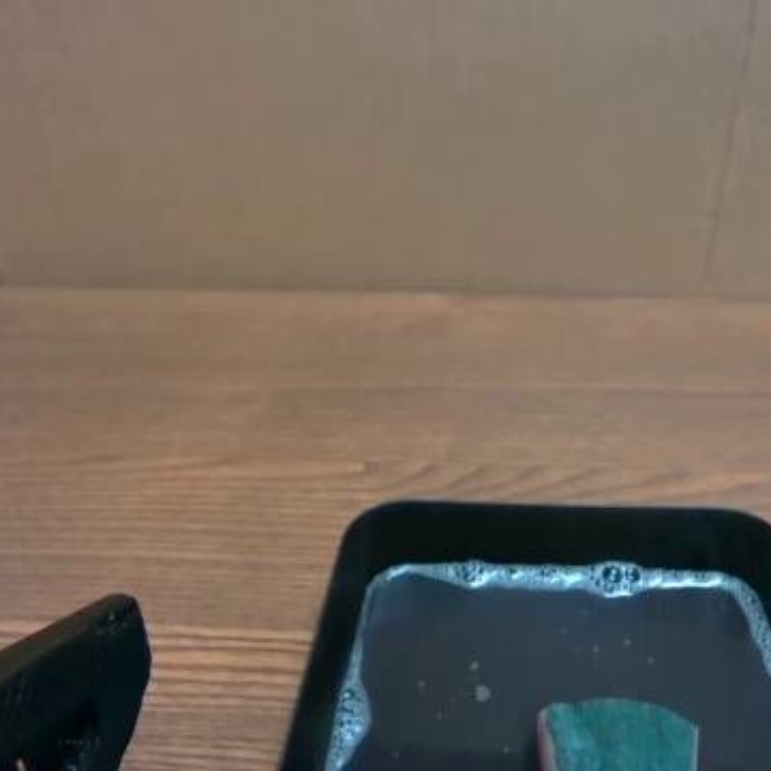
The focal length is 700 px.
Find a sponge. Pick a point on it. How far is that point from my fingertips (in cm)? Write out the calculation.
Where the fingertips would meet: at (480, 633), depth ≈ 9.5 cm
Sponge: at (605, 735), depth ≈ 22.7 cm
Forward = object depth - fingertip depth = 22.7 - 9.5 = 13.2 cm
Right of the fingertips ≈ 3.9 cm
Down from the fingertips ≈ 8.1 cm
Total distance = √(forward² + right² + down²) = √(13.2² + 3.9² + 8.1²) = 16.0 cm
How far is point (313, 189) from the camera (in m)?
0.589
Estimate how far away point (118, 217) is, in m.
0.611
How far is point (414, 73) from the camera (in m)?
0.539
